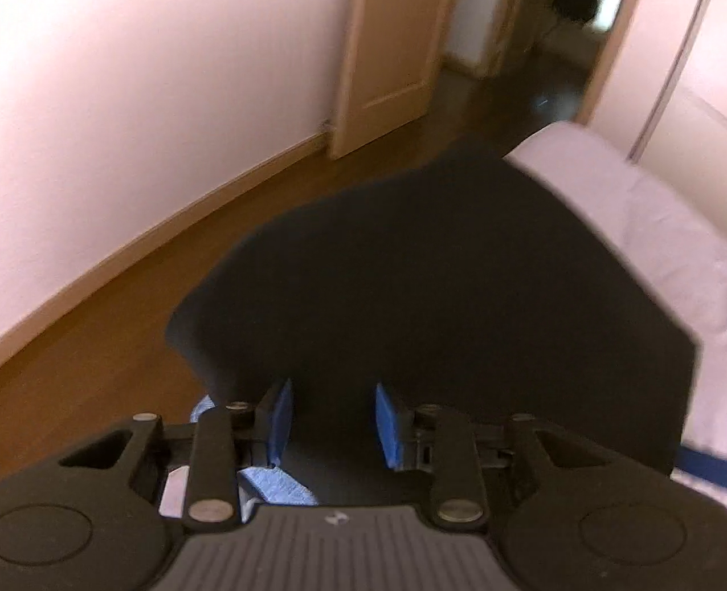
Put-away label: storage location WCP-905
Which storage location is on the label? WCP-905
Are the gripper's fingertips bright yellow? No, the gripper's fingertips are blue.
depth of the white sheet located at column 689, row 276 Approx. 66.0 cm.
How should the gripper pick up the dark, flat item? Pinch it gently near an edge and lift slowly, since its material and stiffness are unclear.
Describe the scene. A gripper with blue-tipped fingers is in front of a large, dark, flat item in a room. Behind it are a brown floor, a pale wall, an open door and a pale covered surface that looks like a bed.
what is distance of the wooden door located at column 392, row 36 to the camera Approx. 145.2 cm.
